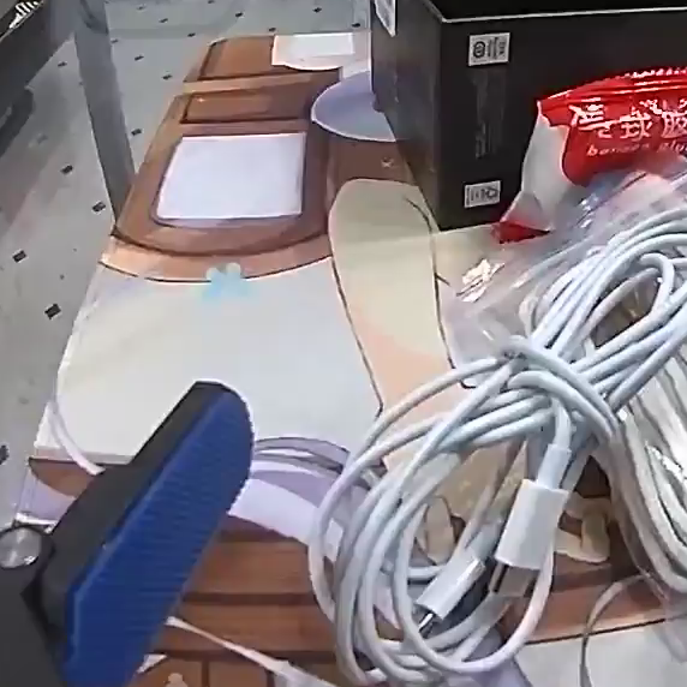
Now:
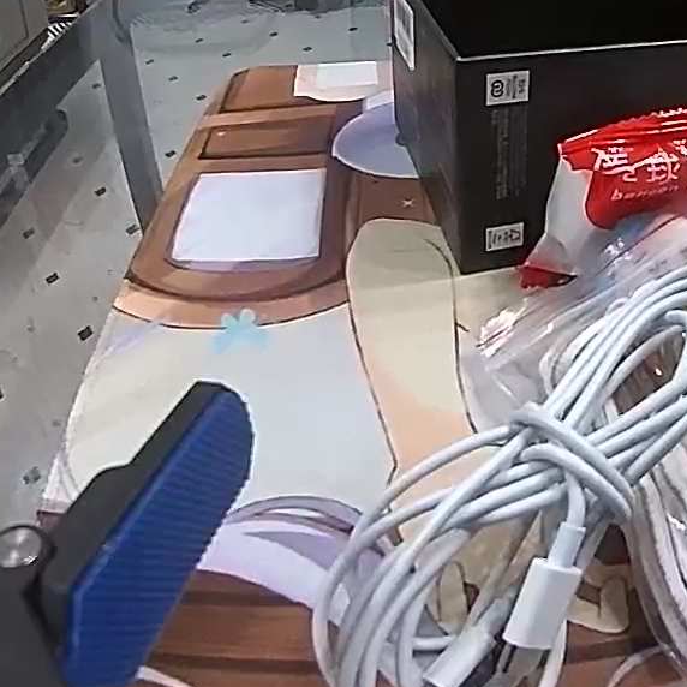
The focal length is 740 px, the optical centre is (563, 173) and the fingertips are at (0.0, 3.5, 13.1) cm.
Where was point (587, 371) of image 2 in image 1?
[567, 310]
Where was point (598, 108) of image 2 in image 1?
[575, 70]
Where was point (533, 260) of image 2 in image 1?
[510, 216]
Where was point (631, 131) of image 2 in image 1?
[606, 90]
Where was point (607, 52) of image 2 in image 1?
[584, 17]
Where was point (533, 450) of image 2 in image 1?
[520, 378]
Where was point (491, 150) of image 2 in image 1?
[471, 110]
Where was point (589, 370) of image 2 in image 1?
[568, 309]
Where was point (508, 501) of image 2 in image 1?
[497, 425]
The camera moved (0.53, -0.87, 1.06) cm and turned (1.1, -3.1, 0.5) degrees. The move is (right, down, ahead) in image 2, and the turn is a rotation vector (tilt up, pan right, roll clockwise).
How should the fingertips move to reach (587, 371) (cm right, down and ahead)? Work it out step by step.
Same point in image 1: (567, 310)
Lens distortion: too large to triangulate
Estimated depth ≈ 15.4 cm
Right of the camera = (x − centre x) × depth ÷ focal length = (587 − 563) × 15.4 ÷ 740 = 0.5 cm
Down from the camera = (y − centre y) × depth ÷ focal length = (371 − 173) × 15.4 ÷ 740 = 4.1 cm
From the fingertips = (right, down, depth) − fingertips = (0.5, 4.1, 15.4) − (0.0, 3.5, 13.1) = (0.5, 0.6, 2.3) cm
Between the fingers? no
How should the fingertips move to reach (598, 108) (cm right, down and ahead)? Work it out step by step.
Same point in image 1: (575, 70)
Lens distortion: small
Without the rotation = (575, 70) rotated by (-1.1, 3.1, -0.5) degrees = (614, 84)
Parallax in y = 84 − 108 = -24 px
Pixels from centre = 84 − 173 = -89 px
Depth = (focal length × move down − pixels from centre × move ahead) ÷ parallax = (740 × (-0.87) − (-89) × 1.06) ÷ (-24) = (-643.8 − (-94.34)) ÷ (-24) = -549.46 ÷ (-24) = 22.9 cm
Right of the camera = (x − centre x) × depth ÷ focal length = (598 − 563) × 22.9 ÷ 740 = 1.1 cm
Down from the camera = (y − centre y) × depth ÷ focal length = (108 − 173) × 22.9 ÷ 740 = -2.0 cm
From the fingertips = (right, down, depth) − fingertips = (1.1, -2.0, 22.9) − (0.0, 3.5, 13.1) = (1.1, -5.5, 9.8) cm
Between the fingers? no
